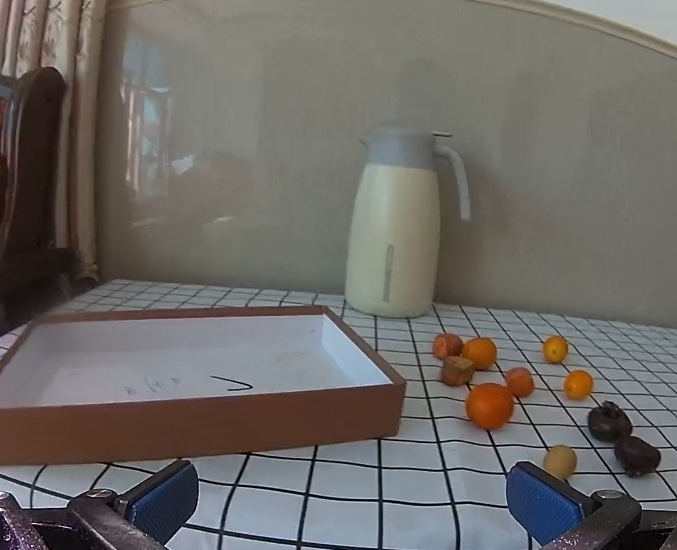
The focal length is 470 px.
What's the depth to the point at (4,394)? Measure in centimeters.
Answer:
30.8 centimetres
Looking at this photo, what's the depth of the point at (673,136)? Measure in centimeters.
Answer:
70.9 centimetres
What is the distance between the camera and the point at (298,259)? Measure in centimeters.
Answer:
80.6 centimetres
